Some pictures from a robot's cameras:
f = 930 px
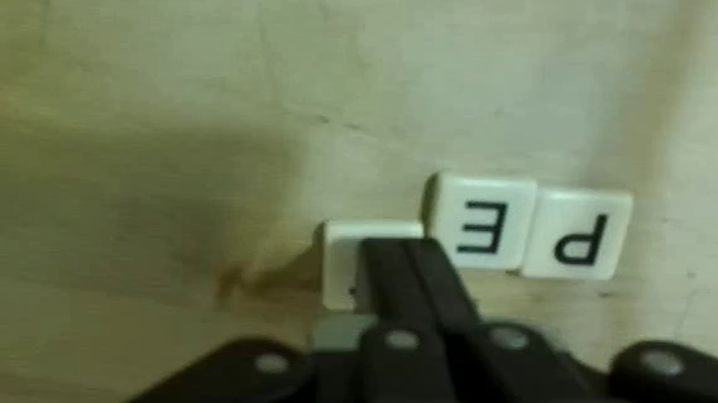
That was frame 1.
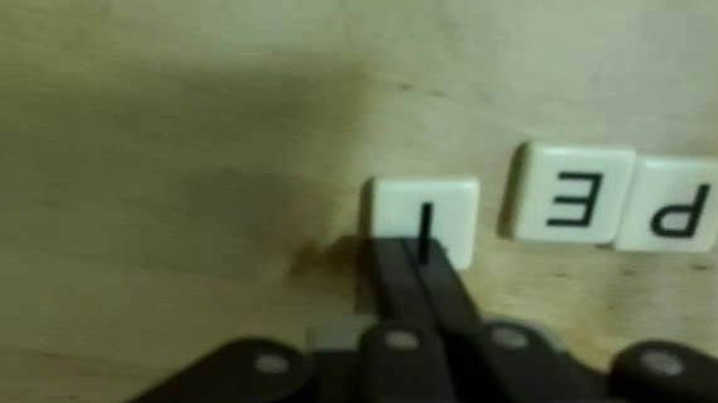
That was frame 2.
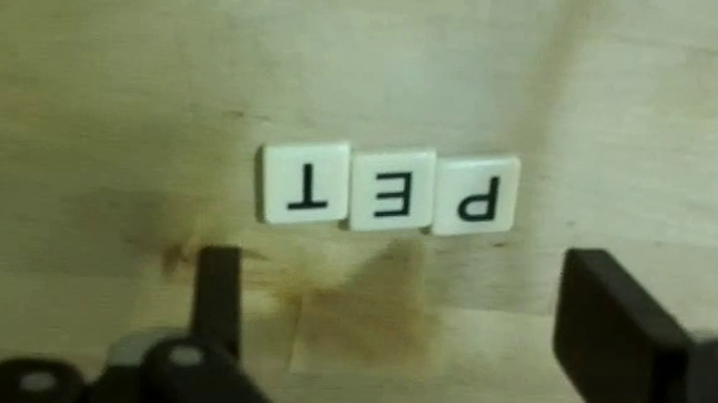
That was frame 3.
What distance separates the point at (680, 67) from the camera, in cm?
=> In camera coordinates, the point at (680, 67) has a depth of 20.9 centimeters.
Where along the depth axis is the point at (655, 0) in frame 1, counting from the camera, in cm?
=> The depth at the point at (655, 0) in frame 1 is 17.0 centimeters.
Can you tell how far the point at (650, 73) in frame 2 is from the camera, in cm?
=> The camera sees the point at (650, 73) in frame 2 at a depth of 16.6 centimeters.
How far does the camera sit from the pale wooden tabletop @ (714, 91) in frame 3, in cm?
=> The pale wooden tabletop @ (714, 91) in frame 3 lies at roughly 21.4 centimeters from the camera.
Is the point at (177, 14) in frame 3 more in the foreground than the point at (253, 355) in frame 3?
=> yes
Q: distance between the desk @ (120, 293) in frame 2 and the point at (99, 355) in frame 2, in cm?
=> distance from the desk @ (120, 293) in frame 2 to the point at (99, 355) in frame 2 is roughly 1.6 centimeters
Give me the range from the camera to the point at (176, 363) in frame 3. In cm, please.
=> From the lens, the point at (176, 363) in frame 3 is about 11.9 centimeters away.
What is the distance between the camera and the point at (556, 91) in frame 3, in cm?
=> The depth of the point at (556, 91) in frame 3 is 20.7 centimeters.
